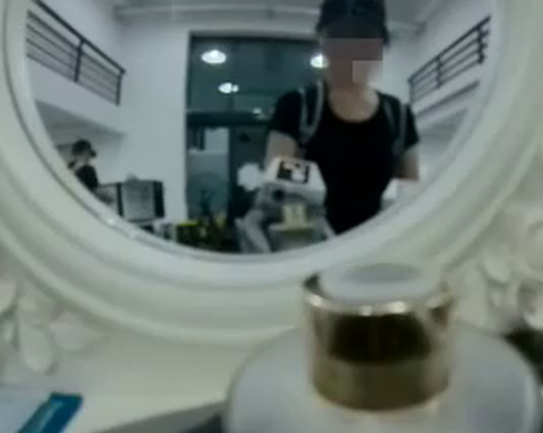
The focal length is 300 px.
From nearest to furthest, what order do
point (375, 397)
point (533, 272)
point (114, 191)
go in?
point (375, 397), point (533, 272), point (114, 191)

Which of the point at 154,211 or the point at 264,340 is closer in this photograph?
the point at 264,340

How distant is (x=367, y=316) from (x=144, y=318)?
0.17 metres

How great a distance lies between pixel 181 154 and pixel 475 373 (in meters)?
4.61

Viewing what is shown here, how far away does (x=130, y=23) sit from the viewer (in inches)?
167.55

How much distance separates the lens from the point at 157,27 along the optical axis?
4271mm

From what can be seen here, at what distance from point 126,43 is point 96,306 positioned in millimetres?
5250

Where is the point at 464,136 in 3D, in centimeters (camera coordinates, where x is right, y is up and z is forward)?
(14.9, 6.9, 20.8)

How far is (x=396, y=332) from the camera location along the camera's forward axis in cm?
5.8

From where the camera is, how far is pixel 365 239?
20.4cm

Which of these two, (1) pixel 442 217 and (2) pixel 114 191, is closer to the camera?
(1) pixel 442 217

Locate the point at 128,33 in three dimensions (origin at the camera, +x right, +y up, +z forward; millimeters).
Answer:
(-2202, 2625, 4278)

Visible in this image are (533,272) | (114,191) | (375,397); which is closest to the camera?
(375,397)

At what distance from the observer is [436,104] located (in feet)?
10.54

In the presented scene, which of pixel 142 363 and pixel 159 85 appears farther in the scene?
pixel 159 85

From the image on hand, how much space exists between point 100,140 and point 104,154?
0.21 metres

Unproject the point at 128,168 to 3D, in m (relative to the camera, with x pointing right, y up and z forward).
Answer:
(-2.029, 0.675, 4.447)

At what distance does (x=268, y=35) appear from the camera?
4211 mm

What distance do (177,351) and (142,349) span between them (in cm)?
2.5

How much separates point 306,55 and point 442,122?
2.19m

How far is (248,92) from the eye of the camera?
431.3 cm

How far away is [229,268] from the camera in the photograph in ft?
0.69

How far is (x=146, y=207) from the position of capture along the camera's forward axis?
374.6 centimetres
